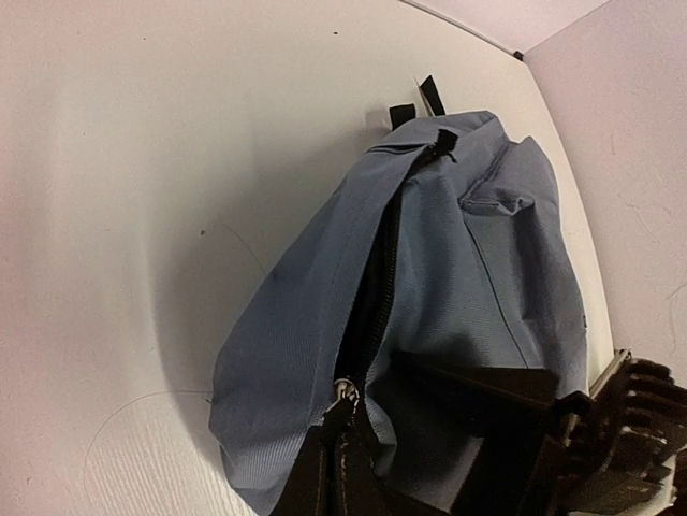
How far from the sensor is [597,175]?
0.652 metres

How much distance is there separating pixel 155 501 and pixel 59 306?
0.475ft

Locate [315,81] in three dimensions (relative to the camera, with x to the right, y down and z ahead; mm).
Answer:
(-20, -173, 346)

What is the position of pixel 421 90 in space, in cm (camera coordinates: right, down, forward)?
(11.4, -20.9, 43.8)

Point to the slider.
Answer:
(347,391)

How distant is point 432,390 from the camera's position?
17.2 cm

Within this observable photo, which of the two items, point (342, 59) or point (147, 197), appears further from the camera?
point (342, 59)

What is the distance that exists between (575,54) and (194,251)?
89.2 cm

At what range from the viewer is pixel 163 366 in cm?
21.8

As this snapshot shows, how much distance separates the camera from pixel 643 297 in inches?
22.83

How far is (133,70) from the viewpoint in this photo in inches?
9.84

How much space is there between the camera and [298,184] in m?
0.306

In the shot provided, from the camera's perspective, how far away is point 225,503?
0.689 ft

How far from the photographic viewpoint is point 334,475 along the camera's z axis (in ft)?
0.232

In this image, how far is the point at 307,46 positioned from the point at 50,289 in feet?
1.099

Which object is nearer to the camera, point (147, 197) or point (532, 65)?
point (147, 197)

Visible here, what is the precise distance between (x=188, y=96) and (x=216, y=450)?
27.6cm

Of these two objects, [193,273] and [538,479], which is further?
[193,273]
